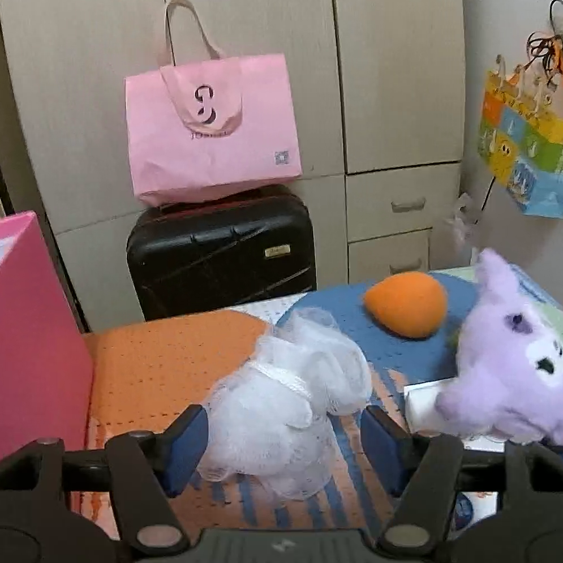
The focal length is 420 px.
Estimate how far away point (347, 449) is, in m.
0.196
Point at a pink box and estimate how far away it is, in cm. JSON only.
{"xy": [16, 375], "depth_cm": 14.6}
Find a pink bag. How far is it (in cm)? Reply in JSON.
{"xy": [211, 128], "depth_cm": 71.8}
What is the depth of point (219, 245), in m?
0.741
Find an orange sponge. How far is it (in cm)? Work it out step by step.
Position in the image: (409, 304)
Edges: (382, 281), (439, 326)
Size in pixels = √((439 - 382)² + (326 - 281)²) = 73 px
True size ≈ 4.5 cm
Depth = focal length × true size / size in pixels = 420 × 4.5 / 73 = 25.9 cm
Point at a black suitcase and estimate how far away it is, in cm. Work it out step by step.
Position in the image: (245, 248)
Edges: (129, 269), (313, 234)
Size in pixels = √((313 - 129)² + (269 - 234)²) = 187 px
True size ≈ 34.7 cm
Depth = focal length × true size / size in pixels = 420 × 34.7 / 187 = 77.9 cm
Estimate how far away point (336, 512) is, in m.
0.169
